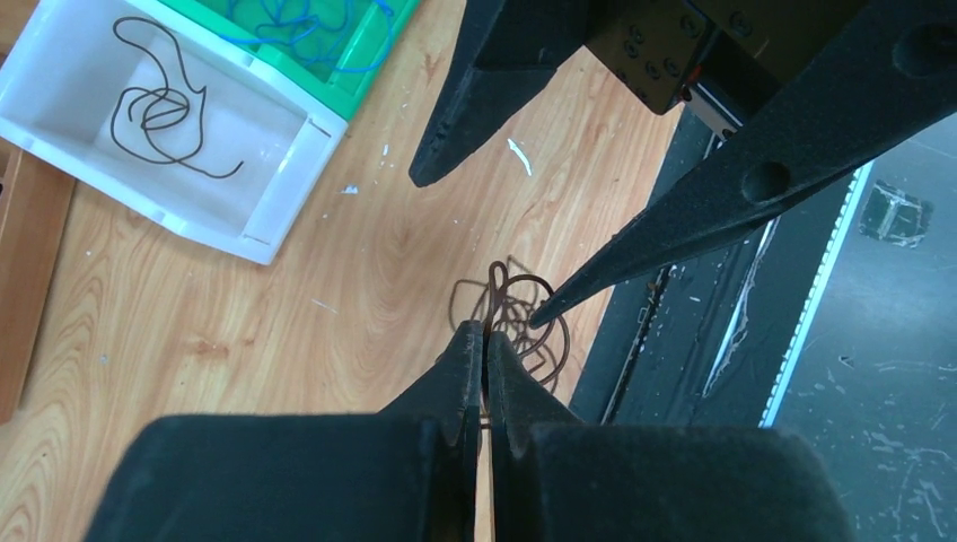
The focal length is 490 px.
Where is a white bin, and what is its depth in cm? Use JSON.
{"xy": [90, 104], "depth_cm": 34.7}
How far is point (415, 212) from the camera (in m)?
0.388
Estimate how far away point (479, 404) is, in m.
0.088
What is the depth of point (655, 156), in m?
0.398
